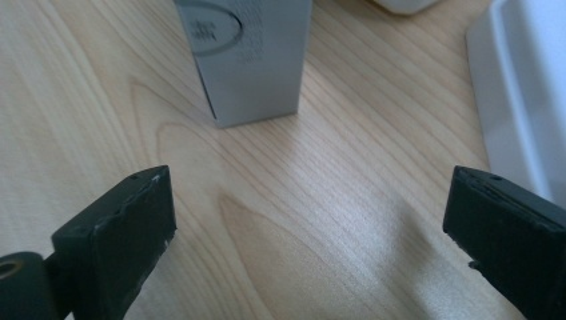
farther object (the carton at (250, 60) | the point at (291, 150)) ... The point at (291, 150)
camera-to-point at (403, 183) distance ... 11.7 centimeters
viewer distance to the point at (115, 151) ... 12.1 centimeters
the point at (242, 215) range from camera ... 11.1 centimeters
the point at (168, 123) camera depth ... 12.7 centimeters
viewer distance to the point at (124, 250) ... 6.4 centimeters
